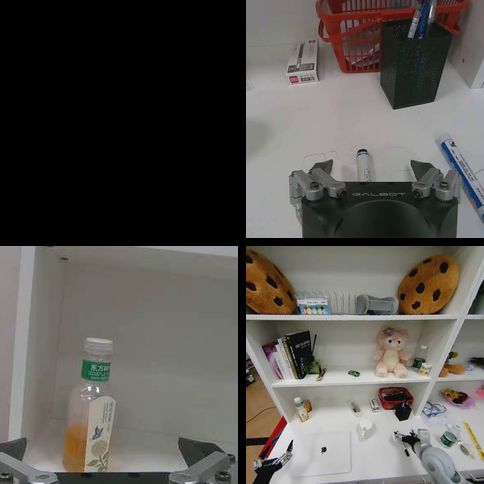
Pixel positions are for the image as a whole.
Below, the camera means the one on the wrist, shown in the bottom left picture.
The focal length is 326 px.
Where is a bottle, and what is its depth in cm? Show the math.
Location: (90, 417)
Endpoints: (69, 403), (115, 409)
Size in pixels = sqrt((115 - 69)**2 + (409 - 403)**2) = 46 px
Physical size ~ 6.6 cm
Depth = focal length * physical size / size in pixels = 326 * 6.6 / 46 = 46.8 cm
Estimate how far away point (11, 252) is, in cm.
66.4
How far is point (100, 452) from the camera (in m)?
0.472
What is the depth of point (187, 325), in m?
0.641
